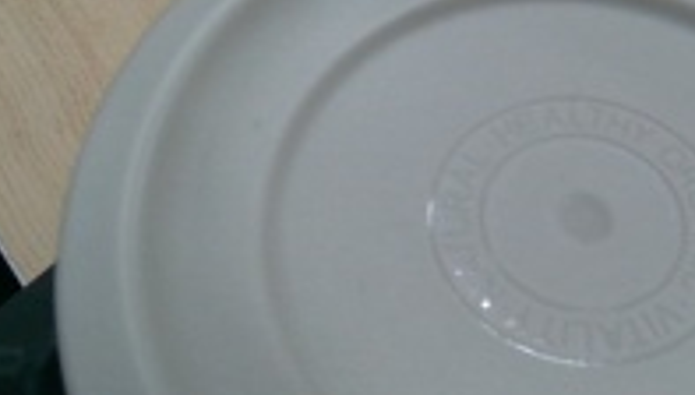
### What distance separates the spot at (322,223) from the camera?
Somewhere near 0.077 m.

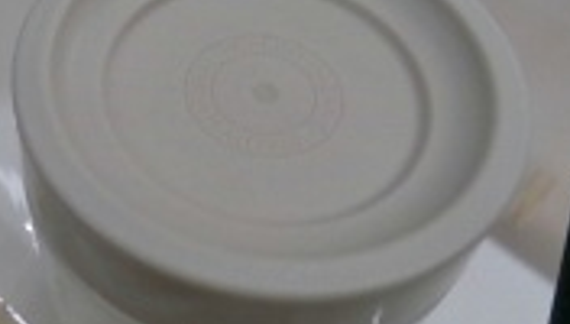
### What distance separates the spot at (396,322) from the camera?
Somewhere near 0.108 m.

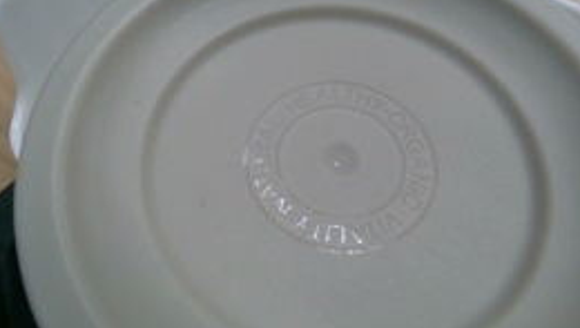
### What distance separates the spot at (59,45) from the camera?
Somewhere near 0.167 m.

